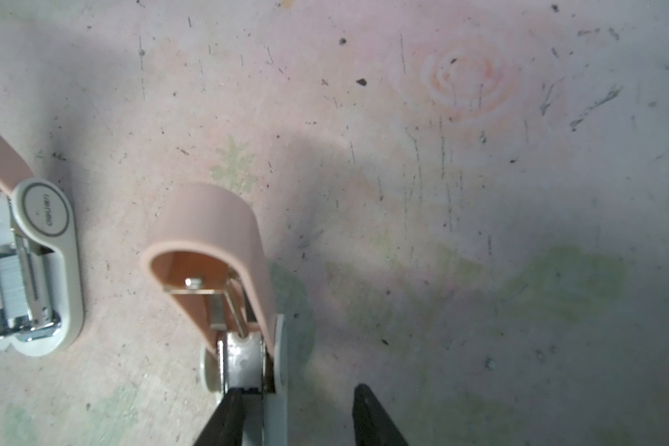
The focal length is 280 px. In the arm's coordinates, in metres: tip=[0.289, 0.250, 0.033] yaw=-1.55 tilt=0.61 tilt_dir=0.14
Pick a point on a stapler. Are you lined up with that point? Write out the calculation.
Stapler: pixel (9, 212)
Going straight down, the gripper lands at: (296, 379)
Offset right in the image: about -0.108 m
Offset up in the image: about 0.063 m
Image right, in the arm's axes = (cos(yaw), sin(yaw)) = (cos(-1.55), sin(-1.55)) = (0.021, -1.000)
Image up, in the arm's axes = (-sin(yaw), cos(yaw)) = (1.000, 0.021)
Move = offset right * image right + offset up * image up = -0.108 * (0.021, -1.000) + 0.063 * (1.000, 0.021) = (0.061, 0.109) m
New position = tip + move = (0.289, 0.250) + (0.061, 0.109) = (0.350, 0.359) m
Length of the move = sqrt(0.061^2 + 0.109^2) = 0.125 m
Lined up (within 0.02 m)? 0.125 >= 0.02, so no
